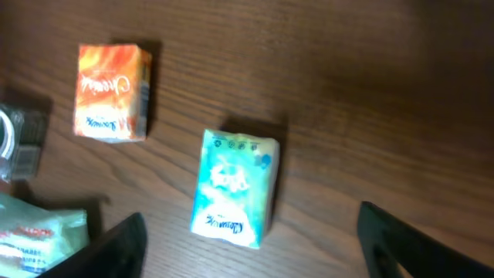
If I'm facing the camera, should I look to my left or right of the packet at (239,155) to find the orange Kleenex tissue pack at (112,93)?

Right

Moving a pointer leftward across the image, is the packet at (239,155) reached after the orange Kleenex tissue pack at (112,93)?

No

